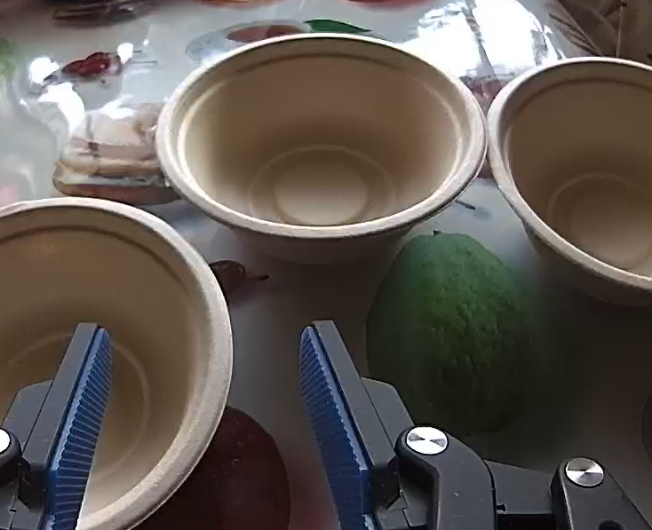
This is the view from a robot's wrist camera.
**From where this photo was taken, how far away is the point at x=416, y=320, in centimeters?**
Roughly 21 centimeters.

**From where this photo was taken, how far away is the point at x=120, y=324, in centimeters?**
Roughly 20 centimeters.

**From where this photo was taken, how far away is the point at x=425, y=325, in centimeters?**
Roughly 21 centimeters.

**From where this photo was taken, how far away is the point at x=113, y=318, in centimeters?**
Roughly 20 centimeters.

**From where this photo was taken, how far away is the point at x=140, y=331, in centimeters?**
Roughly 19 centimeters.

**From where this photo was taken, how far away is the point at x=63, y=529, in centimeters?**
Roughly 7 centimeters.

